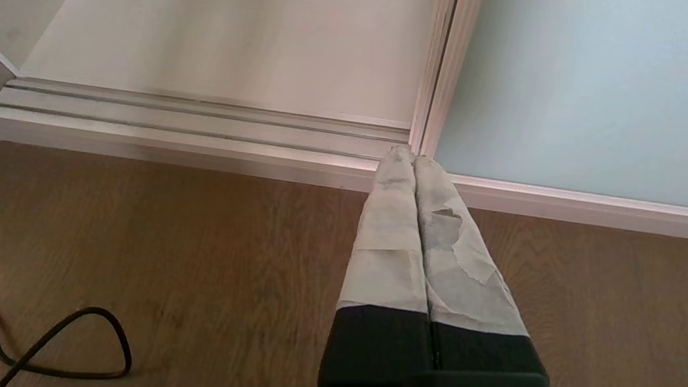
Measure the straight-line distance from the surface at 221,177 to the door at 606,69. Reply in plain English.
=> I'd say 590mm.
Measure the straight-line distance from the surface at 479,89 to the surface at 219,20. Reply in plain English.
=> I'd say 542mm.
Measure the straight-line distance from the surface at 344,209 to the surface at 107,106. Reply in plain English.
=> I'd say 431mm.
Measure the straight-line distance from the surface at 535,324 to the surface at 260,279. Reply in plain English.
=> I'd say 435mm.
